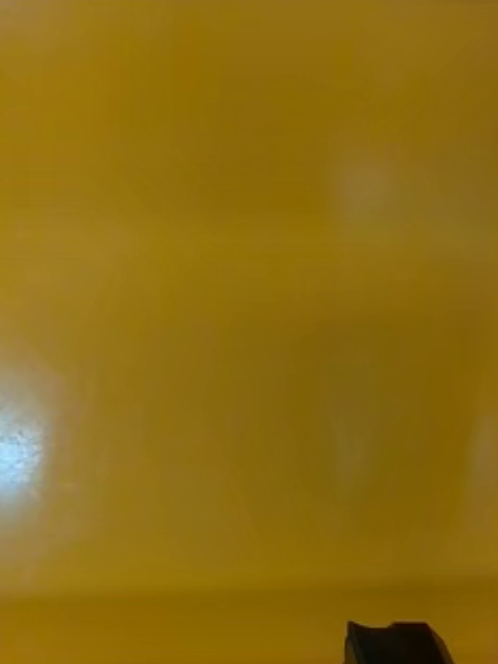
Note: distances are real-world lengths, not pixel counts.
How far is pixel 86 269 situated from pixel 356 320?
8.7 centimetres

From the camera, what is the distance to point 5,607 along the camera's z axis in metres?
0.305

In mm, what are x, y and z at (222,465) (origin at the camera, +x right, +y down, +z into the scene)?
(-10, 45, 289)

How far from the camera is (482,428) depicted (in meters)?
0.299

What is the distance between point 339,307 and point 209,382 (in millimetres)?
48

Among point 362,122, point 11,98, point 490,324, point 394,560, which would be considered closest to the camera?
point 11,98

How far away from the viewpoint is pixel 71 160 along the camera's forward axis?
22.7 centimetres

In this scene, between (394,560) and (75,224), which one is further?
(394,560)

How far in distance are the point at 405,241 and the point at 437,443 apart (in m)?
0.079

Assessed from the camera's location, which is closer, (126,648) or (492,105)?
(492,105)

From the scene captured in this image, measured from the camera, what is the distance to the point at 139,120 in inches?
8.85

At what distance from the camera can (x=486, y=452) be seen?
305mm

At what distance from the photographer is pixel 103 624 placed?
1.040 feet

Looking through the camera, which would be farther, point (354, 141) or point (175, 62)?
point (354, 141)

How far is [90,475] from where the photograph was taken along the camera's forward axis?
0.282m

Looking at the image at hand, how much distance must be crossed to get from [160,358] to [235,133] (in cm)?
7.6

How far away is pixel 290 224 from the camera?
0.249 m

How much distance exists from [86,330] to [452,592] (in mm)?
180

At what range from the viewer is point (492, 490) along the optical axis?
31.4 centimetres

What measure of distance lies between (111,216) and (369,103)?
79 millimetres

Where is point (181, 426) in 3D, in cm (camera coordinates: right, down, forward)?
(-2.2, 3.1, 27.9)

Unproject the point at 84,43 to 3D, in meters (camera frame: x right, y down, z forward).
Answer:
(-0.043, -0.076, 0.212)

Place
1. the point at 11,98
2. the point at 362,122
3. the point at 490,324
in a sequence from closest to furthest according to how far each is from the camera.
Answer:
1. the point at 11,98
2. the point at 362,122
3. the point at 490,324
